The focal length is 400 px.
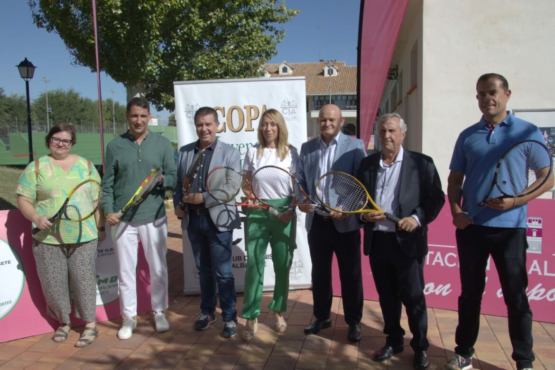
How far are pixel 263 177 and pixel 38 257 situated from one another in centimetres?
209

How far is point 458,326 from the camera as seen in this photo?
118 inches

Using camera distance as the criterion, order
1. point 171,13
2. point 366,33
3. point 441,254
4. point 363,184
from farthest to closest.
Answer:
1. point 171,13
2. point 366,33
3. point 441,254
4. point 363,184

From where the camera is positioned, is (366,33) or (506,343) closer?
(506,343)

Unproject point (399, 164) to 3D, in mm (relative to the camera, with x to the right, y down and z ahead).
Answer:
(921, -157, 2980)

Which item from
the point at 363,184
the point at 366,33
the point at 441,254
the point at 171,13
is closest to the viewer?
the point at 363,184

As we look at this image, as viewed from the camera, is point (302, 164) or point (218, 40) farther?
point (218, 40)

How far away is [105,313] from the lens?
405 centimetres

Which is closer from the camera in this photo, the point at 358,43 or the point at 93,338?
the point at 93,338

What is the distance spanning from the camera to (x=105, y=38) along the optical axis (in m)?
14.5

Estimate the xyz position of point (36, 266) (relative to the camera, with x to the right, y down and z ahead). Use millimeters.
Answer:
(-2168, 739, 3559)

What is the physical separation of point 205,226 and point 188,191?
0.35 m

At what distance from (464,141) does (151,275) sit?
2954 mm

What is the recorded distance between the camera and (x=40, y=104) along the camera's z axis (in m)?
62.4

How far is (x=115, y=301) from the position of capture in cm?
412

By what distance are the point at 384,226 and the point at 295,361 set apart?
1285 millimetres

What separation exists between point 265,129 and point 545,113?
428 cm

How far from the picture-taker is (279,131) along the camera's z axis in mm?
3520

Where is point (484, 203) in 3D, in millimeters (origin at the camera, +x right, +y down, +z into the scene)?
(1373, 126, 2621)

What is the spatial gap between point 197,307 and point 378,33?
4.18 meters

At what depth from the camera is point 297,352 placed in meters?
3.27

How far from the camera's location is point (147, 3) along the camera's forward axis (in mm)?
13078

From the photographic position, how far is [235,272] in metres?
4.76
